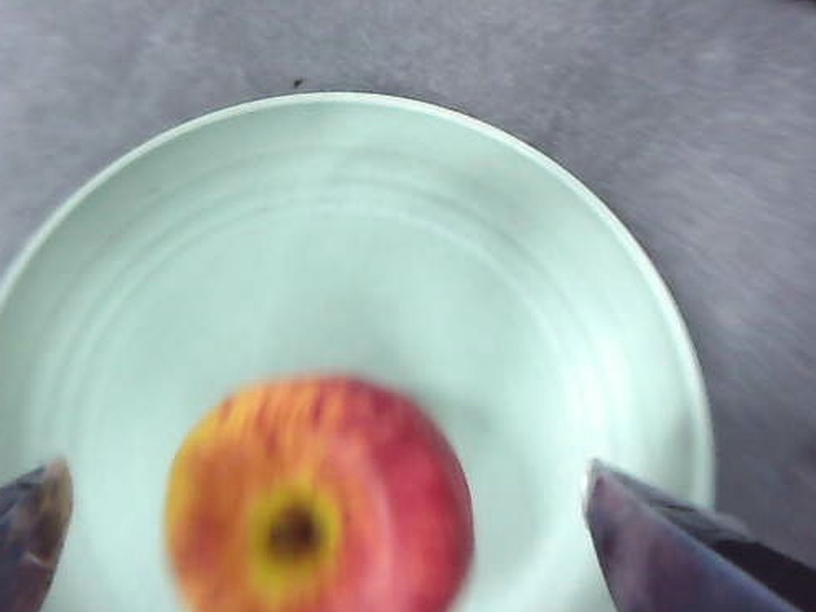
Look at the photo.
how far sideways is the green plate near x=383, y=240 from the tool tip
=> 1.6 centimetres right
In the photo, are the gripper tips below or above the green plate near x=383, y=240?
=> below
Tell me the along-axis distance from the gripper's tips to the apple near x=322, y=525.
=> 0.9 centimetres
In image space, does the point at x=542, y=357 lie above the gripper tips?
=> yes
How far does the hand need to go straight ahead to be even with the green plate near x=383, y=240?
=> 10.9 centimetres
